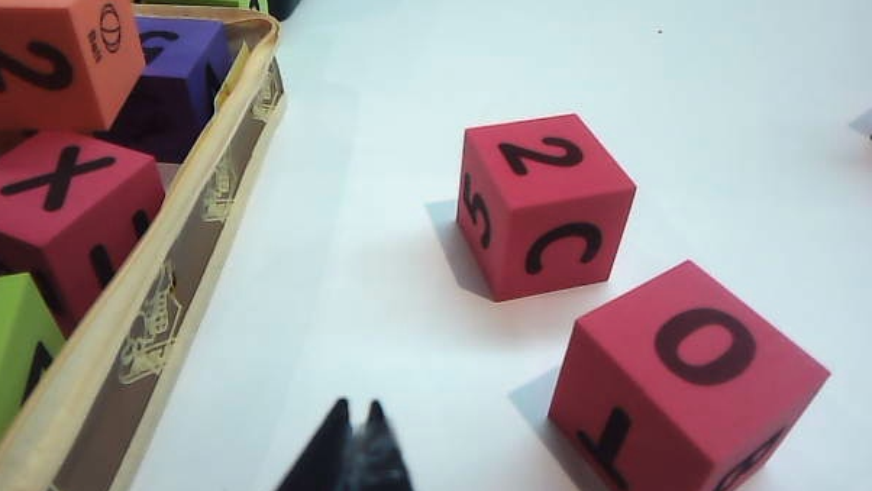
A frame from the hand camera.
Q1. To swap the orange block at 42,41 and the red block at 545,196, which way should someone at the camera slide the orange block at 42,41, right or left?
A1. right

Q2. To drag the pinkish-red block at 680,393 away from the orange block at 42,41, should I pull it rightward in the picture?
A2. yes

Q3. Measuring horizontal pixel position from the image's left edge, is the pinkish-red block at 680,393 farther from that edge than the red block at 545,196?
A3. yes

